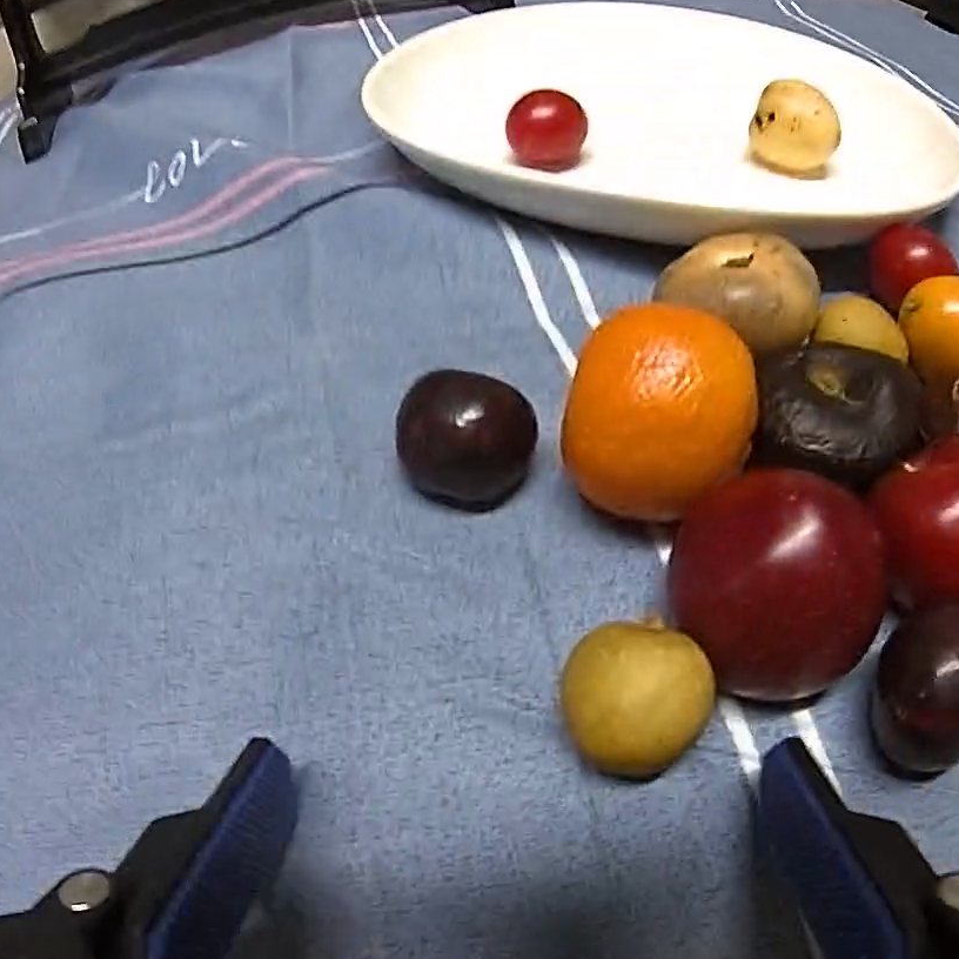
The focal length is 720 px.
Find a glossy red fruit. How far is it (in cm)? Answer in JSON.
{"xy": [773, 574], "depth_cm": 11.4}
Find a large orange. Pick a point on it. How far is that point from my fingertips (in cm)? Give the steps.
Where the fingertips would meet: at (521, 741), depth ~ 13.1 cm
Large orange: at (663, 393), depth ~ 13.1 cm
Ahead = object depth - fingertip depth = 13.1 - 13.1 = 0.0 cm
Right of the fingertips ~ 2.6 cm
Down from the fingertips ~ -6.5 cm
Straight-line distance = sqrt(ahead**2 + right**2 + down**2) = sqrt(0.0**2 + 2.6**2 + (-6.5)**2) = 7.0 cm
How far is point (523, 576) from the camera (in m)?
0.151
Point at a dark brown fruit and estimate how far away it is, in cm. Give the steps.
Pixel: (467, 430)
Edge pixels: (396, 422), (533, 456)
Span in the image = sqrt((533 - 396)**2 + (456 - 422)**2) = 141 px
Actual span ~ 3.1 cm
Depth = focal length * actual span / span in the image = 720 * 3.1 / 141 = 15.8 cm
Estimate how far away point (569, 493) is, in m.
0.163
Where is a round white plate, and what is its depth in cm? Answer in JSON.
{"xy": [663, 80], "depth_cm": 30.5}
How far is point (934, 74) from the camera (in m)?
0.349
